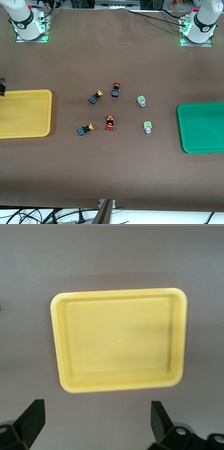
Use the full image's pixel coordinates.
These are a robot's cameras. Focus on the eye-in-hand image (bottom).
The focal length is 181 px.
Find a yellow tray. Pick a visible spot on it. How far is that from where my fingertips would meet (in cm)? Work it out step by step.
Where the fingertips would meet: pixel (99, 404), depth ≈ 16.4 cm
Yellow tray: pixel (61, 382), depth ≈ 48.3 cm
Ahead = object depth - fingertip depth = 48.3 - 16.4 = 31.9 cm
Right of the fingertips ≈ -12.3 cm
Down from the fingertips ≈ 5.8 cm
Total distance = √(ahead² + right² + down²) = √(31.9² + (-12.3)² + 5.8²) = 34.7 cm
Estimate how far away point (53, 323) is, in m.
0.443
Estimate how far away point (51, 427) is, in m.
0.547
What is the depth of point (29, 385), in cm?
51.0
